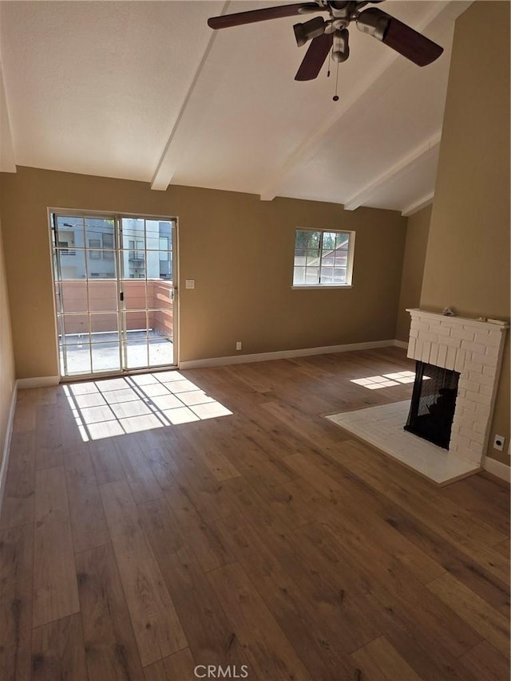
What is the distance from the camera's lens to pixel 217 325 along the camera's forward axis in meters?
5.45

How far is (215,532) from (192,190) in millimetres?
4149

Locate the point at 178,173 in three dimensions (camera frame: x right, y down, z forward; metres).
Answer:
(-0.92, -2.00, 4.52)

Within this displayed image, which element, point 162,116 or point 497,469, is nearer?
point 497,469

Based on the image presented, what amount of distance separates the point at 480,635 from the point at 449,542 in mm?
572

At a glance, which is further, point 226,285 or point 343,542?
point 226,285

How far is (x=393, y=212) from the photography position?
21.7 ft

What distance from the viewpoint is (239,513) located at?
92.6 inches

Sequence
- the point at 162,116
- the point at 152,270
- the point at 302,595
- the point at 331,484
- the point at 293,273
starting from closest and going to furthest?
the point at 302,595 → the point at 331,484 → the point at 162,116 → the point at 152,270 → the point at 293,273

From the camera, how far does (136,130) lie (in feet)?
11.8

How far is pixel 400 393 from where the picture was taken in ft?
15.2

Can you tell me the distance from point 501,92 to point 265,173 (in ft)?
8.91

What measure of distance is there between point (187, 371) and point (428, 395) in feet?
10.1

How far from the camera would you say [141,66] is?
9.27ft

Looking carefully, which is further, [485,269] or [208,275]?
[208,275]

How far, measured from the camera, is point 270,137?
4016 mm

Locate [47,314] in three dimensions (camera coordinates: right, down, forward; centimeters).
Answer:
(-241, -30, 438)

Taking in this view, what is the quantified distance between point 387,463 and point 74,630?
7.57ft

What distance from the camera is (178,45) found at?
105 inches

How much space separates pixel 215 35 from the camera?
8.55 ft

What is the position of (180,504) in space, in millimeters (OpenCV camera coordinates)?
(-483, 1050, 2422)

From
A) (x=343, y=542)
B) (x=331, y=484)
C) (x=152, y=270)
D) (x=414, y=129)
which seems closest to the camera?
(x=343, y=542)

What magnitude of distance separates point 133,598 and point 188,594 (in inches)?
9.9
